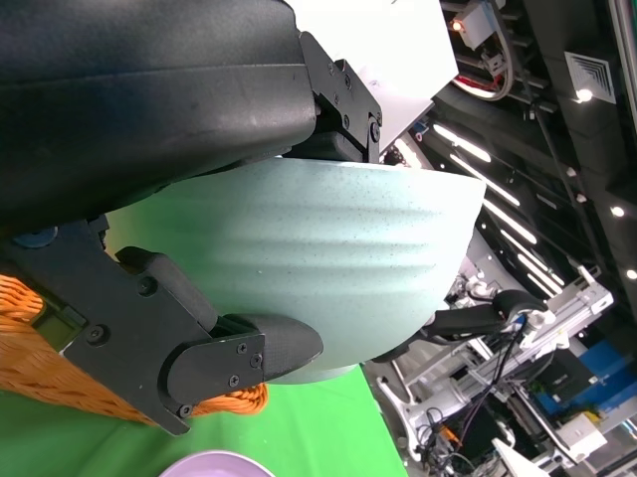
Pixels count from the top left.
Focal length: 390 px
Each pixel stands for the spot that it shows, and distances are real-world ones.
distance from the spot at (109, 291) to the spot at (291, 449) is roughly 41.0 centimetres
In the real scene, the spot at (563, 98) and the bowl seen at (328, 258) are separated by 520.8 centimetres, point to point.
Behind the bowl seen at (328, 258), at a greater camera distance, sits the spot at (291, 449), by 28.8 centimetres.
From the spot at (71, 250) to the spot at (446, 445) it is 291.0 centimetres.
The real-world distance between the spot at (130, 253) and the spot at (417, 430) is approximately 282.3 centimetres.
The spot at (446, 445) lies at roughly 251.6 centimetres from the camera.
